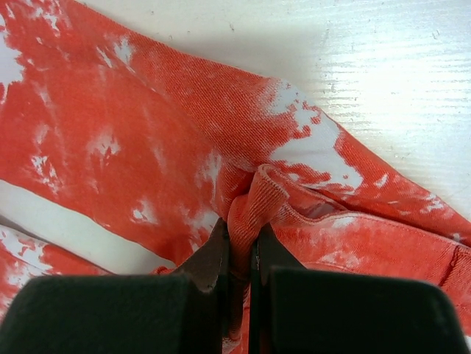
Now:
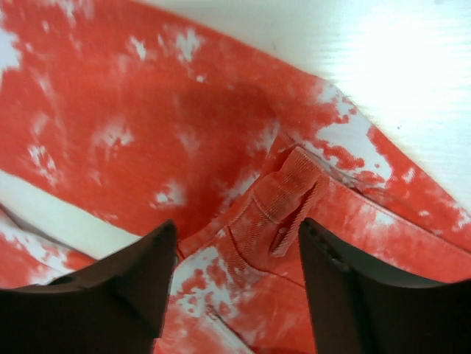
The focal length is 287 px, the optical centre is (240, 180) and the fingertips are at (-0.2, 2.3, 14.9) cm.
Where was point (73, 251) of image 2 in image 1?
[50, 245]
